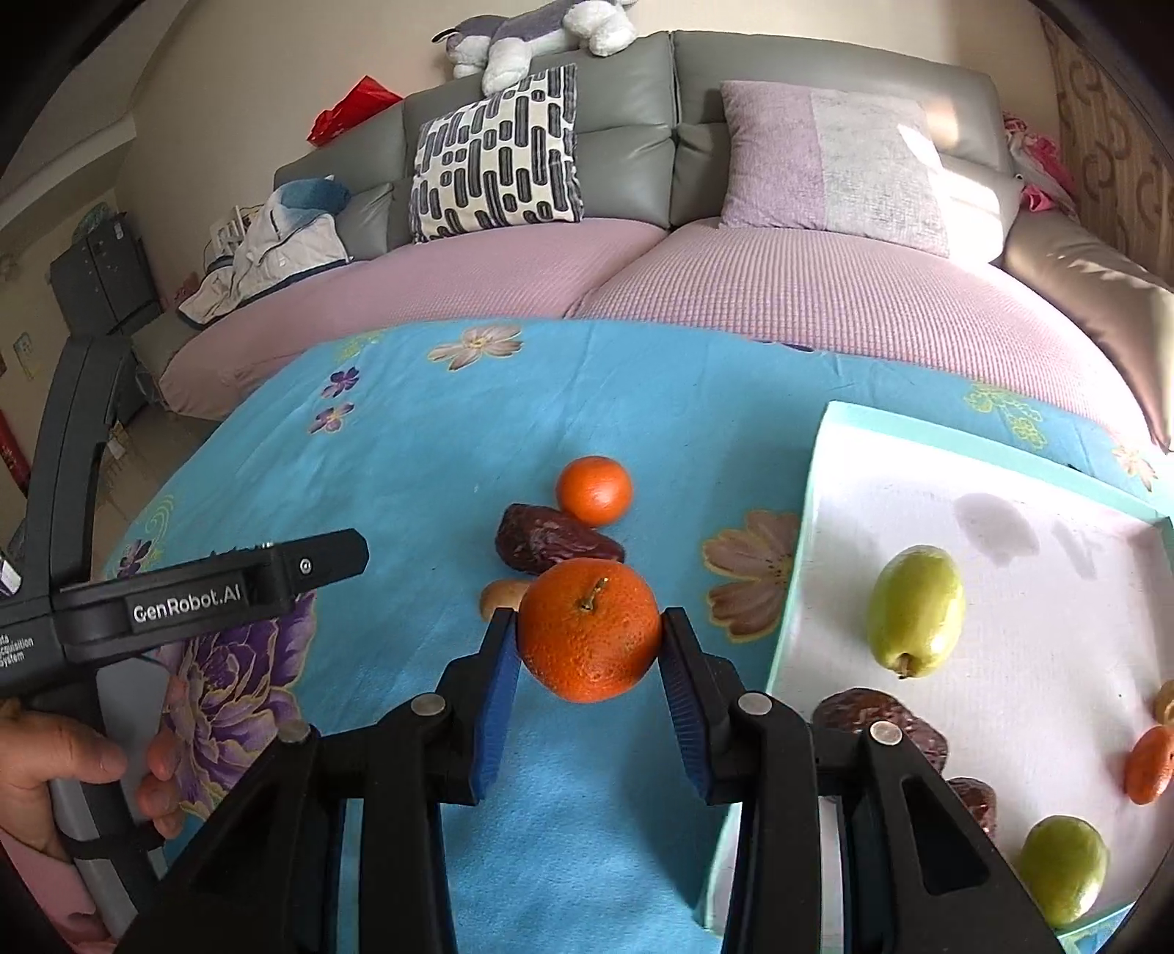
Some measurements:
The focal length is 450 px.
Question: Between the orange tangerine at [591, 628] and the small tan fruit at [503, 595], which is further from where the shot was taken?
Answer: the small tan fruit

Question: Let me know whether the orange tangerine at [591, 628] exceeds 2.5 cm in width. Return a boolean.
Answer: true

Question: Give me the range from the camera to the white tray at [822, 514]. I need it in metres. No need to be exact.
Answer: approx. 0.19 m

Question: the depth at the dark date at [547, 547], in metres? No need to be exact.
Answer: approx. 0.18 m

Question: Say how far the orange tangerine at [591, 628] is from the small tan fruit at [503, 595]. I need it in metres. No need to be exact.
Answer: approx. 0.08 m

